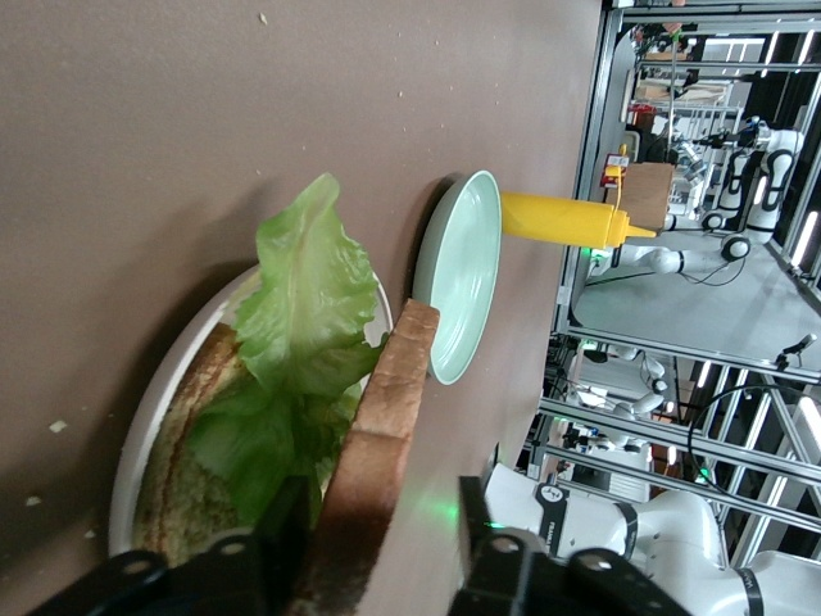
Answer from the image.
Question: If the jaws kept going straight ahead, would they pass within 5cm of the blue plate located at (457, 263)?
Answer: no

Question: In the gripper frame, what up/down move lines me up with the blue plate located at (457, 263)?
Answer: up 3.2in

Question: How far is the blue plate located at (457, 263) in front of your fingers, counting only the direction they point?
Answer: approximately 13.2in

